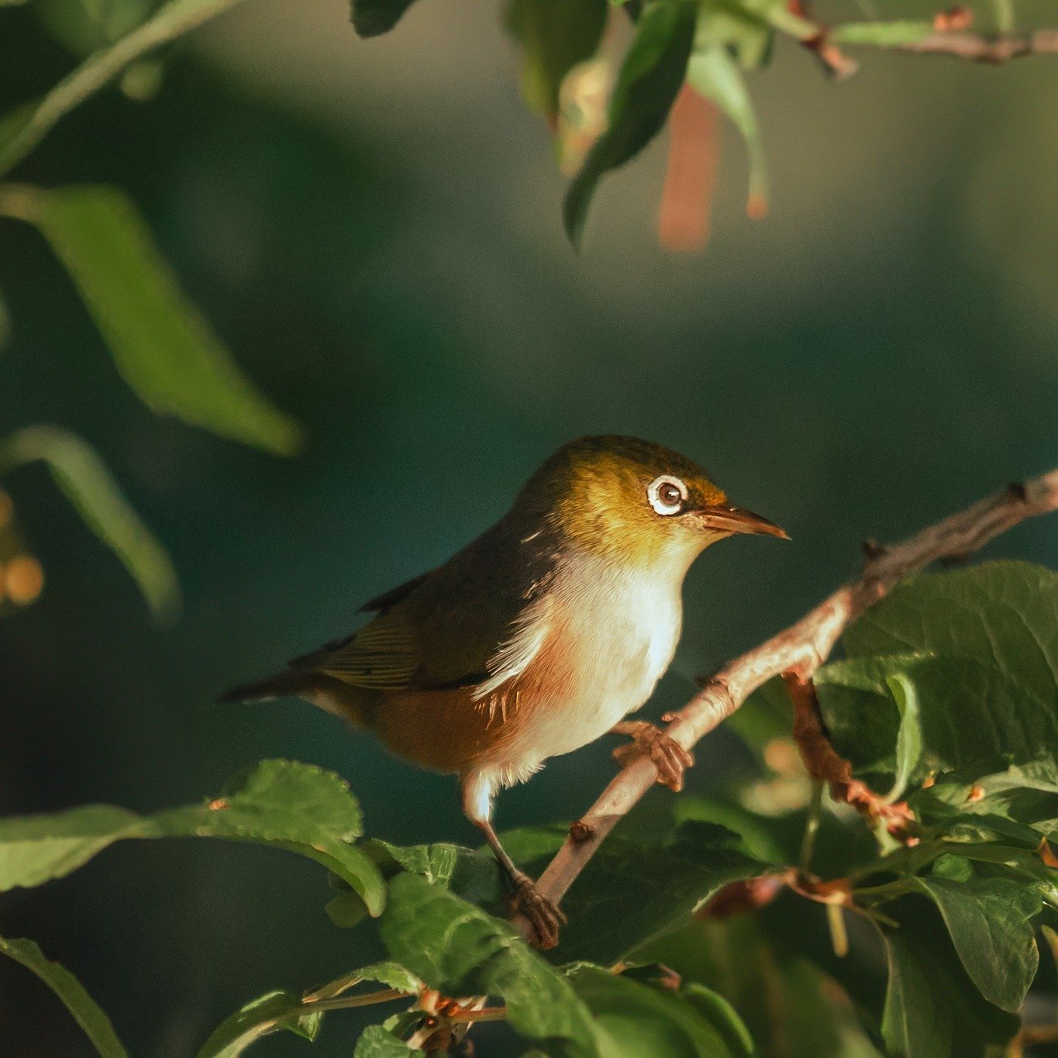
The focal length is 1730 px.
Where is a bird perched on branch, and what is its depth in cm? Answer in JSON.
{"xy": [531, 632], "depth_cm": 27.8}
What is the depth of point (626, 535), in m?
0.284
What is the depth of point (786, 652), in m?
0.261
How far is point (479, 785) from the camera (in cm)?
28.9
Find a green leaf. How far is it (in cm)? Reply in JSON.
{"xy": [150, 318], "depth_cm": 27.0}
